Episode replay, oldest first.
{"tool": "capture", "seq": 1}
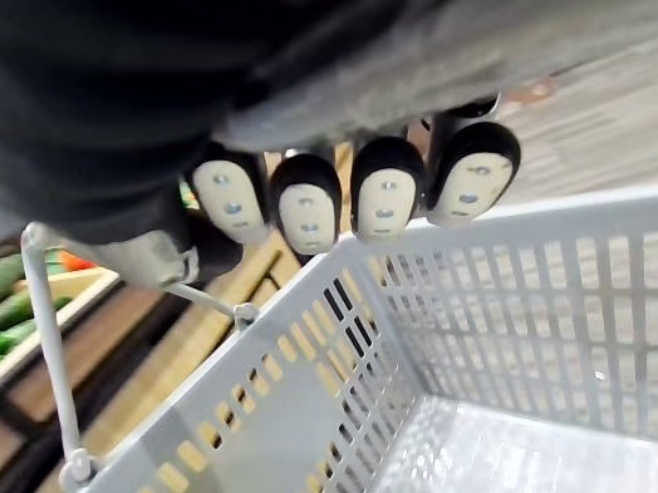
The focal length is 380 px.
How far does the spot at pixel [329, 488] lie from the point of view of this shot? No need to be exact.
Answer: around 0.27m
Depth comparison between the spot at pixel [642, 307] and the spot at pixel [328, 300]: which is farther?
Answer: the spot at pixel [328, 300]
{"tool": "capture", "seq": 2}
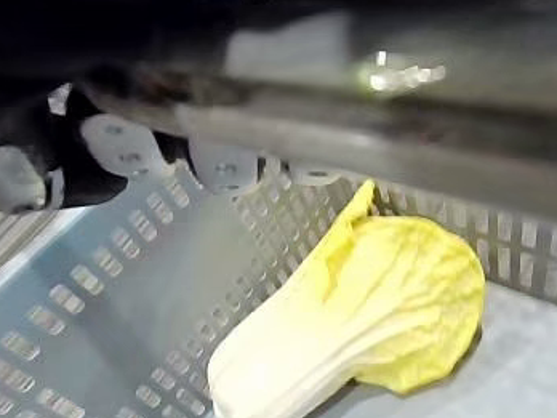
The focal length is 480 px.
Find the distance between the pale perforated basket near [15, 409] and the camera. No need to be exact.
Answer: around 0.22m
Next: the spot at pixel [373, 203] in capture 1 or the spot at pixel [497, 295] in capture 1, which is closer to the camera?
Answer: the spot at pixel [373, 203] in capture 1
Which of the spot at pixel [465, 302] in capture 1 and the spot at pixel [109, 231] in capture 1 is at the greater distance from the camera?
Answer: the spot at pixel [465, 302] in capture 1
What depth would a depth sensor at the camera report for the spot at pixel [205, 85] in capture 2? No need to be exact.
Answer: around 0.06m
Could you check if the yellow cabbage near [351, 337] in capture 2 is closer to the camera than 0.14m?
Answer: nope
